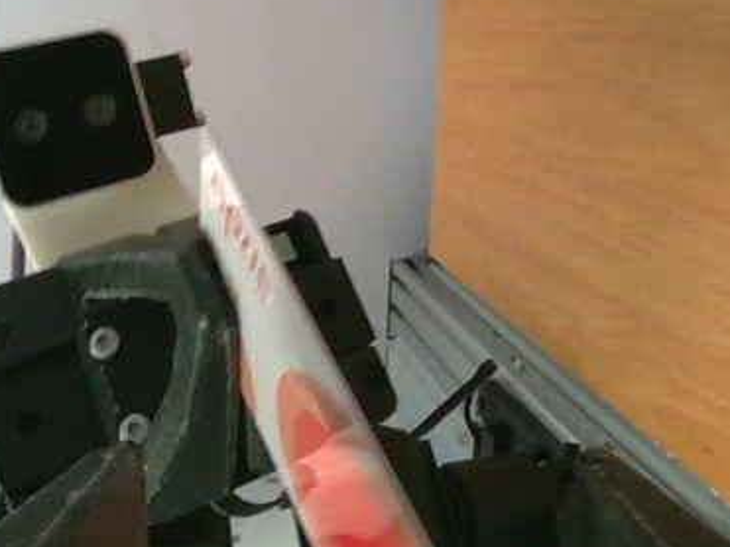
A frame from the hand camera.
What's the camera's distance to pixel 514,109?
about 0.484m
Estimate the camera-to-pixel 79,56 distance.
about 0.200m
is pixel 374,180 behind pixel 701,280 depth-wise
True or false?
true
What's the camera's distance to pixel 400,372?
about 0.729m
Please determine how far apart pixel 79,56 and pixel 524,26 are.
about 0.330m
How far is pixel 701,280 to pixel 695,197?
about 0.036m
